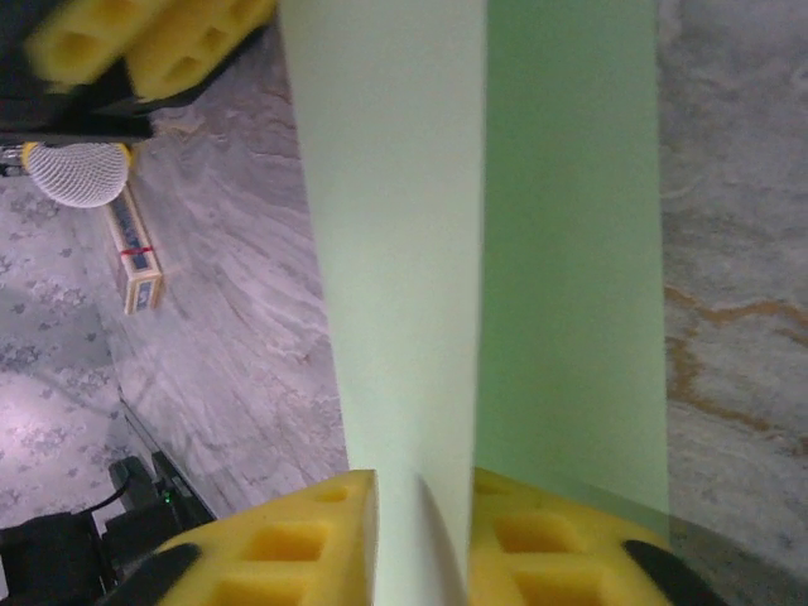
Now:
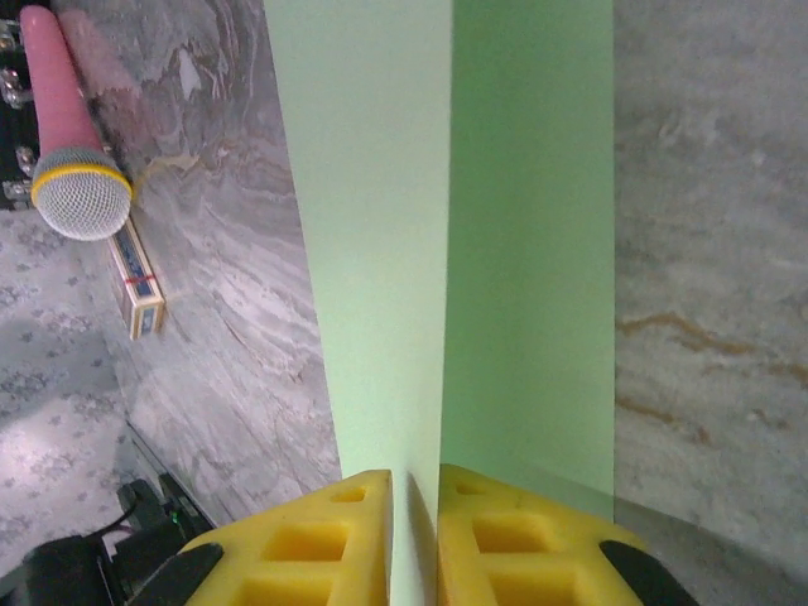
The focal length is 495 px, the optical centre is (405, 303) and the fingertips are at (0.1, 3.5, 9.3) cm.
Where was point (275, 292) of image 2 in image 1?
[284, 267]
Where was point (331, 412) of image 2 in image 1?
[339, 399]
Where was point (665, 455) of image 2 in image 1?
[754, 467]
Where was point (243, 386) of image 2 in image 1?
[243, 367]
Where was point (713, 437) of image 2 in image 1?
out of view
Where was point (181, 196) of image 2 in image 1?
[183, 162]
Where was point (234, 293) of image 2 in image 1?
[237, 268]
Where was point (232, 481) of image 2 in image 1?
[228, 464]
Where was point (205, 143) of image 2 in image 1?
[211, 103]
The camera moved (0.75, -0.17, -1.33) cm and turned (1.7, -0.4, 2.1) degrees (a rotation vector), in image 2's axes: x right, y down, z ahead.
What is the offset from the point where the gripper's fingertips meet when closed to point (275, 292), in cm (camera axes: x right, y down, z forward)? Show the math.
In image 1: (284, 267)
Lens distortion: small
Without the rotation = (284, 267) rotated by (-1.7, 0.4, -2.1) degrees = (287, 286)
Shift in x = 287 - 275 = 12 px
Pixels from centre = 287 - 405 = -118 px
Depth = (focal length * move right - pixels from centre * move ahead) / shift = (495 * 0.75 - (-118) * (-1.33)) / 12 = (371.25 - 156.94) / 12 = 214.31 / 12 = 17.9 cm
Right of the camera = (x - centre x) * depth / focal length = (275 - 405) * 17.9 / 495 = -4.7 cm
Down from the camera = (y - centre y) * depth / focal length = (292 - 303) * 17.9 / 495 = -0.4 cm
Offset = (right, down, depth) - fingertips = (-4.7, -0.4, 17.9) - (0.1, 3.5, 9.3) = (-4.8, -3.9, 8.6) cm
Would closing now pinch that exact spot? no
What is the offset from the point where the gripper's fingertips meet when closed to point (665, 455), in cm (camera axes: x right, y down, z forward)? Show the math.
In image 1: (754, 467)
Lens distortion: small
Without the rotation = (754, 467) rotated by (-1.7, 0.4, -2.1) degrees = (769, 471)
Shift in x = 769 - 665 = 104 px
Pixels from centre = 769 - 405 = 364 px
Depth = (focal length * move right - pixels from centre * move ahead) / shift = (495 * 0.75 - 364 * (-1.33)) / 104 = (371.25 - (-484.12)) / 104 = 855.37 / 104 = 8.2 cm
Right of the camera = (x - centre x) * depth / focal length = (665 - 405) * 8.2 / 495 = 4.3 cm
Down from the camera = (y - centre y) * depth / focal length = (455 - 303) * 8.2 / 495 = 2.5 cm
Offset = (right, down, depth) - fingertips = (4.3, 2.5, 8.2) - (0.1, 3.5, 9.3) = (4.2, -1.0, -1.1) cm
Would closing now pinch that exact spot? maybe
